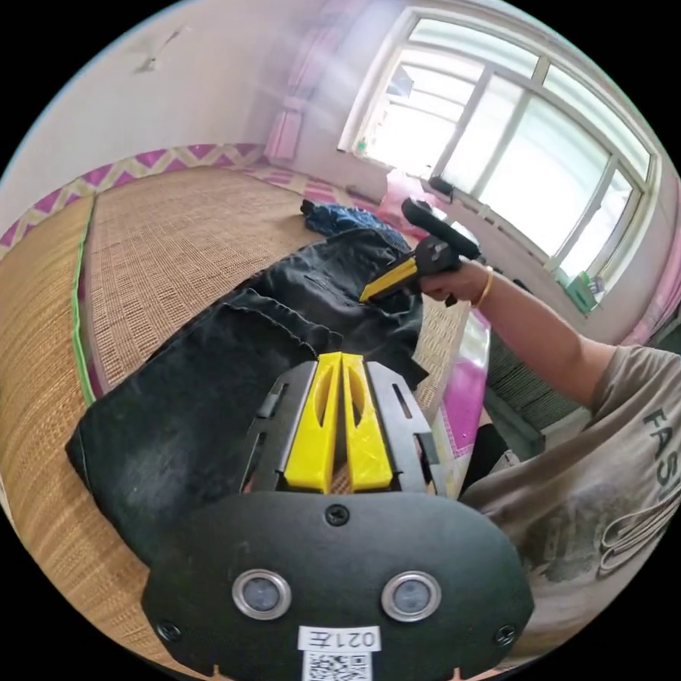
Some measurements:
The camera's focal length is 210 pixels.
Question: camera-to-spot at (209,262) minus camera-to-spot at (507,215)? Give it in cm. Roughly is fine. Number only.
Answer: -81

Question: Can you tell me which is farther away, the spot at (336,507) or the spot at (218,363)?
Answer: spot at (218,363)

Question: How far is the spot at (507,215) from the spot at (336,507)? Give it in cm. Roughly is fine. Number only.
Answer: 236

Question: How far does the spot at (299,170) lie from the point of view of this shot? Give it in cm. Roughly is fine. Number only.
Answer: 215

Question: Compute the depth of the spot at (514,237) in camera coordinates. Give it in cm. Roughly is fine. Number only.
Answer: 144

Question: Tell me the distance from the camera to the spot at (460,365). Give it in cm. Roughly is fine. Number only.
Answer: 62

